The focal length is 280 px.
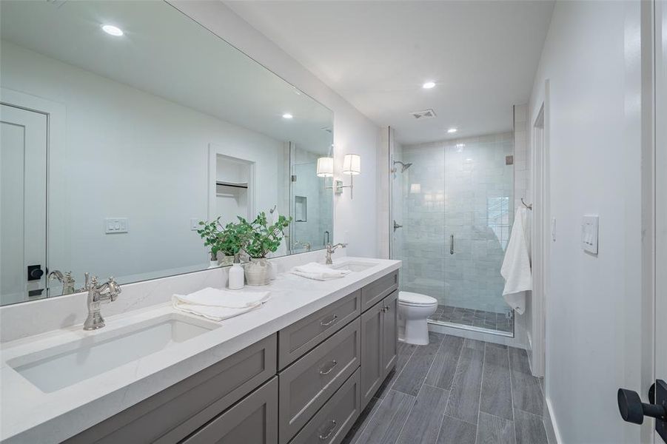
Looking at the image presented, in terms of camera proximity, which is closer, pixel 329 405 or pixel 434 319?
pixel 329 405

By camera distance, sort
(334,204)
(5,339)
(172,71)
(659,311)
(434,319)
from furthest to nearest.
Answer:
(434,319), (334,204), (172,71), (5,339), (659,311)

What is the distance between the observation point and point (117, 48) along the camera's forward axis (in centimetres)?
111

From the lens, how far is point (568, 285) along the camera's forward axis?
1.21m

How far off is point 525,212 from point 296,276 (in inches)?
87.5

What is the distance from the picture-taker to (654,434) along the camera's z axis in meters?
0.53

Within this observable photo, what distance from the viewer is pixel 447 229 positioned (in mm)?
3820

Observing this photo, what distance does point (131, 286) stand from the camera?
3.64 feet

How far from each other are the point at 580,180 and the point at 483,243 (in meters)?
2.76

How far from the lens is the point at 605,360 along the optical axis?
0.80 m

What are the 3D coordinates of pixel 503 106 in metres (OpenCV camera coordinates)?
(1.66, -1.13, 2.79)

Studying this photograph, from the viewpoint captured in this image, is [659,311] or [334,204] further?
[334,204]

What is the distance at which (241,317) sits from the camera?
1038 mm

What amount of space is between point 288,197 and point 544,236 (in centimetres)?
175

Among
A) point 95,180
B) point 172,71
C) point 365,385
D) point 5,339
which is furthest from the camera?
point 365,385

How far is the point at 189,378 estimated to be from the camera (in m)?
0.76

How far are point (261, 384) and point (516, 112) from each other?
319 centimetres

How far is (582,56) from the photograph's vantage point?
1.04m

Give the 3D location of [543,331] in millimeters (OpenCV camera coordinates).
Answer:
(1569, 823, 2131)

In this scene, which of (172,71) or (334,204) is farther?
(334,204)

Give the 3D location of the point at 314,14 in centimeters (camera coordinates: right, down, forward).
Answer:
(-11, -115, 158)

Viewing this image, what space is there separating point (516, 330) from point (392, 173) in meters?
2.10

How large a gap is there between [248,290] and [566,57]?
5.96ft
